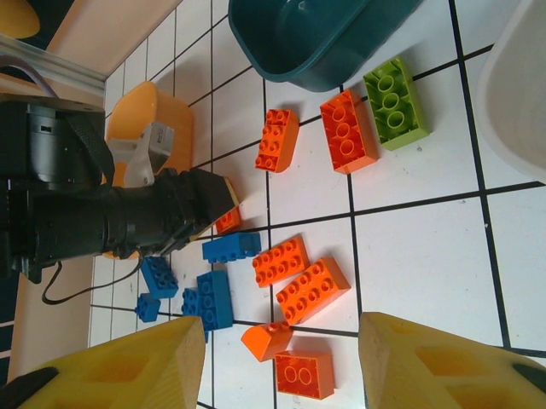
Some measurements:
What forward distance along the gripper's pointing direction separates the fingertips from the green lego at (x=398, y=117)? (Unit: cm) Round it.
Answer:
19 cm
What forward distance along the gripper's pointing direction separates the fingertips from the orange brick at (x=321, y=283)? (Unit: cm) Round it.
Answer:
15 cm
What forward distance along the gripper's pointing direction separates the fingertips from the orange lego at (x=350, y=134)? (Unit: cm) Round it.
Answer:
21 cm
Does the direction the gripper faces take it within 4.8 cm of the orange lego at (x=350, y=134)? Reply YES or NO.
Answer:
NO
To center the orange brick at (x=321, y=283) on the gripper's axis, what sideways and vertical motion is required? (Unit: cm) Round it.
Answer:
Right: 4 cm; down: 11 cm
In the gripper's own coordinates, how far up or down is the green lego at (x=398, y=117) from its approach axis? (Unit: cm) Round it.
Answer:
Up: 2 cm
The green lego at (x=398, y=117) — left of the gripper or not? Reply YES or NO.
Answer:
NO
